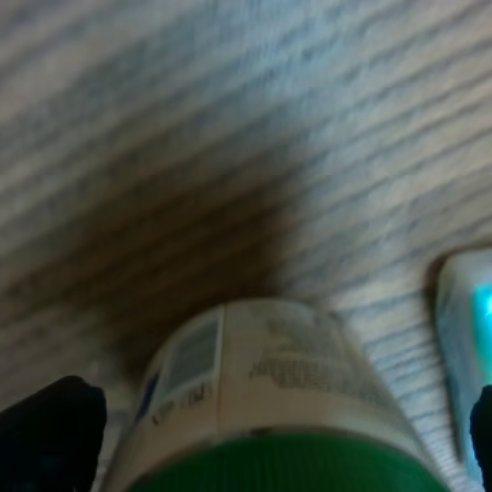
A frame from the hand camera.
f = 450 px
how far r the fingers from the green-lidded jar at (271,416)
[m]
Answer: 0.031 m
